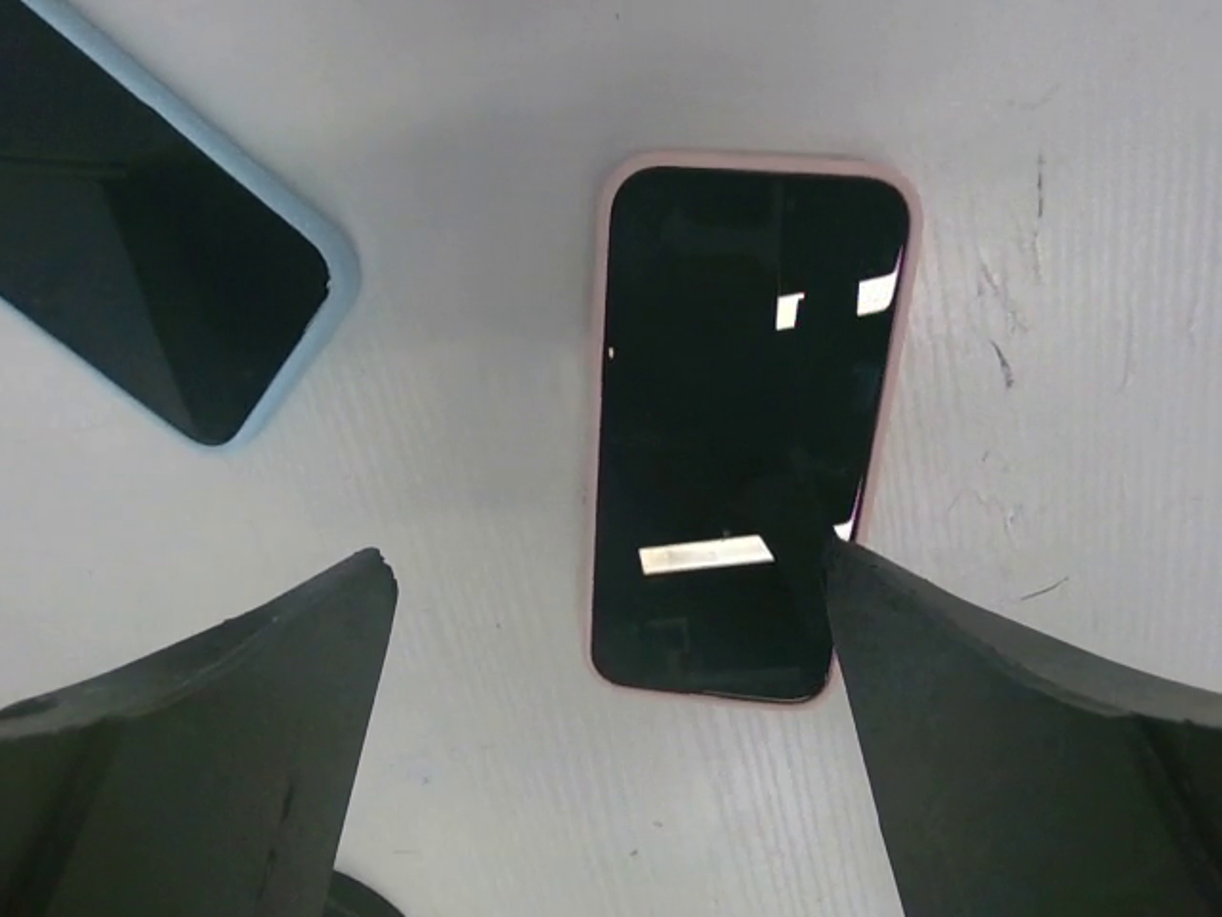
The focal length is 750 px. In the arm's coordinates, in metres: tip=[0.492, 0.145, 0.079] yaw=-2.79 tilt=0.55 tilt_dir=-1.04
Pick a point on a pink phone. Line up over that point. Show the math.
Pink phone: pixel (743, 430)
Going straight down, the gripper lands at: (630, 467)
Error right in the picture ≈ 0.028 m
Error up in the picture ≈ 0.011 m
Picture right, in the arm's axes = (cos(yaw), sin(yaw)) = (cos(-2.79), sin(-2.79)) = (-0.939, -0.344)
Picture up, in the arm's axes = (-sin(yaw), cos(yaw)) = (0.344, -0.939)
Move = error right * picture right + error up * picture up = 0.028 * (-0.939, -0.344) + 0.011 * (0.344, -0.939) = (-0.023, -0.020) m
Target = tip + move = (0.492, 0.145) + (-0.023, -0.020) = (0.469, 0.125) m
Length of the move = sqrt((-0.023)^2 + (-0.020)^2) = 0.030 m
Lined up before the move (within 0.02 m)? 0.030 >= 0.02, so no
